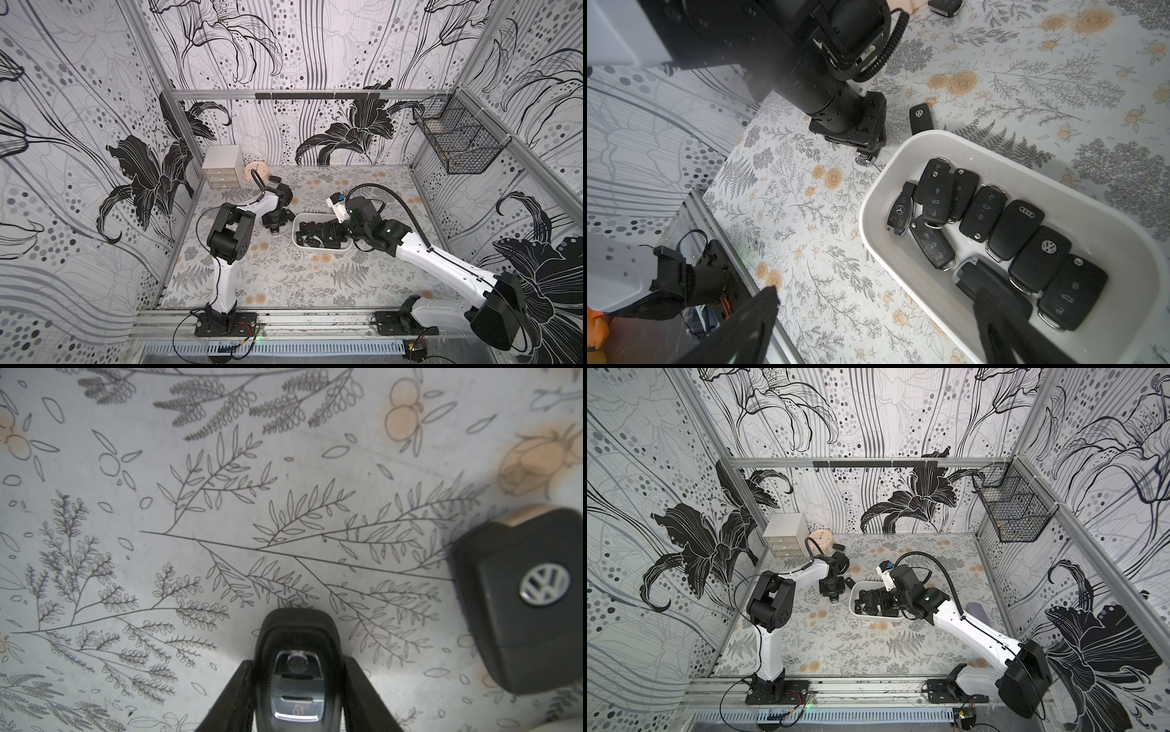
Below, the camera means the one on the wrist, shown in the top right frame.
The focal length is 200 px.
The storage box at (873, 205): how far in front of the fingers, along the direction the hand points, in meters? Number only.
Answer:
0.172
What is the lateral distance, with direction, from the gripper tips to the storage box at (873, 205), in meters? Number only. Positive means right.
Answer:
-0.004
